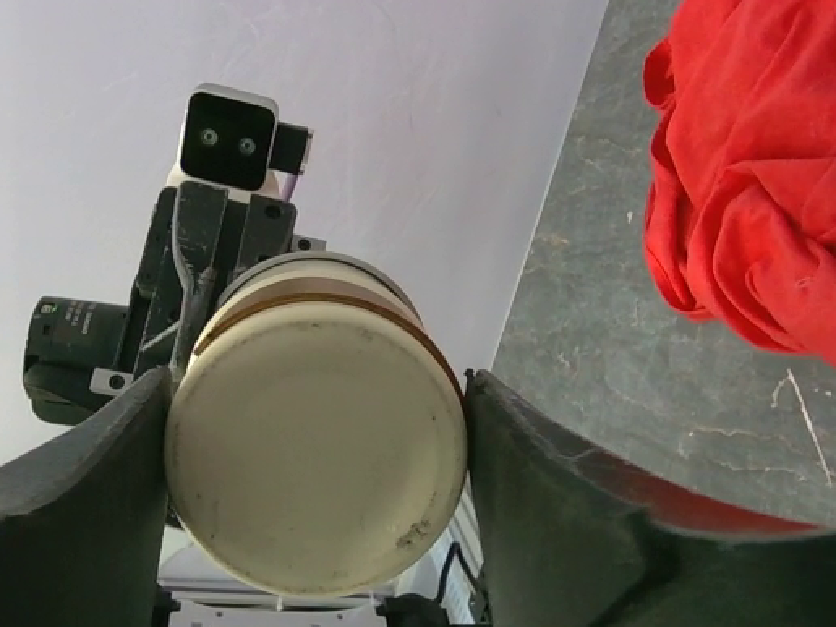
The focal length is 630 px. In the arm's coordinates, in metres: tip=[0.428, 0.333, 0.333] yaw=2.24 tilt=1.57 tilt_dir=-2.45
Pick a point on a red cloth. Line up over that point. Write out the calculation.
Red cloth: at (746, 80)
Going straight down, the gripper lands: right of the image
Gap right in the image: about -0.011 m
Gap up in the image: about 0.269 m
Image right, in the arm's axes = (cos(yaw), sin(yaw)) = (cos(2.24), sin(2.24)) = (-0.620, 0.784)
Image up, in the arm's axes = (-sin(yaw), cos(yaw)) = (-0.784, -0.620)
Move = gap right * image right + gap up * image up = -0.011 * (-0.620, 0.784) + 0.269 * (-0.784, -0.620) = (-0.204, -0.175) m
Target = tip + move = (0.428, 0.333) + (-0.204, -0.175) = (0.224, 0.158) m
Distance to move = sqrt((-0.204)^2 + (-0.175)^2) = 0.269 m
Lined up already (within 0.02 m)? 0.269 >= 0.02, so no
